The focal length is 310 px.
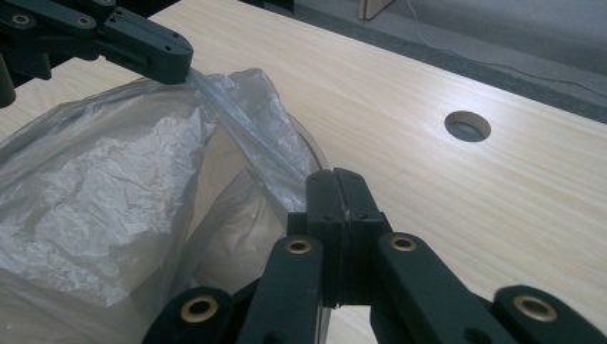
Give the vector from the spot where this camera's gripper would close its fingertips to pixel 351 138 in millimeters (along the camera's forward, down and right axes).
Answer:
(240, -45, 46)

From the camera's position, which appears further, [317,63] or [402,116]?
[317,63]

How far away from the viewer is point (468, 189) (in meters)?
0.303

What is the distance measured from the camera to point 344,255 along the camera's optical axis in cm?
7.9

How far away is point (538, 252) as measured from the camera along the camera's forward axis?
0.862ft

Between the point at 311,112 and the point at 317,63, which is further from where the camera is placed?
the point at 317,63

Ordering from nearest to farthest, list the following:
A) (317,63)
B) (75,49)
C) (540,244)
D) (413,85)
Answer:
1. (75,49)
2. (540,244)
3. (413,85)
4. (317,63)

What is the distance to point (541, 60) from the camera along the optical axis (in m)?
1.431

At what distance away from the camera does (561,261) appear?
0.257 m

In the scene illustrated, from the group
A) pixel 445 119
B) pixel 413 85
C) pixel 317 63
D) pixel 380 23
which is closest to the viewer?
pixel 445 119

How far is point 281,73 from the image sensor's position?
431 mm

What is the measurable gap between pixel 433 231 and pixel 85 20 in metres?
0.294

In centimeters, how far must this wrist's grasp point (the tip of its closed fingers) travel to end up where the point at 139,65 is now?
14.2

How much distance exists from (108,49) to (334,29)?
1698 millimetres

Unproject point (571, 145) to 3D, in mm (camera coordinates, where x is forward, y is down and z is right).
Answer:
(328, -28, 285)

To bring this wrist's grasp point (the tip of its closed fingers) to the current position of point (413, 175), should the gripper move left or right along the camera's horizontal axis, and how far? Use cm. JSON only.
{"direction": "right", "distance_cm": 10.3}

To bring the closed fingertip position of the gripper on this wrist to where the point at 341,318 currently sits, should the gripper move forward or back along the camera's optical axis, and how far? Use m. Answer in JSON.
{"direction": "forward", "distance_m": 0.129}

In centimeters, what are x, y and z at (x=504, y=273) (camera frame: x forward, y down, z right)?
(25.5, 8.3, 16.6)

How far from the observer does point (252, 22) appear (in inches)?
20.39

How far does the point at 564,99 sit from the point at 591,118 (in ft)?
0.400

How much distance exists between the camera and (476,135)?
1.148 feet

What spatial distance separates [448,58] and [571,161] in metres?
1.358

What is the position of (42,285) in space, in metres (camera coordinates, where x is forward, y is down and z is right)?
(0.100, 0.037, -0.085)

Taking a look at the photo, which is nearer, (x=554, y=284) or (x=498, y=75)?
(x=554, y=284)

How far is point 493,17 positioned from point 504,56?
13.70 inches

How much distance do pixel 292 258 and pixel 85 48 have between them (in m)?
0.179

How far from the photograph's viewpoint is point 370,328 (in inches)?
9.33
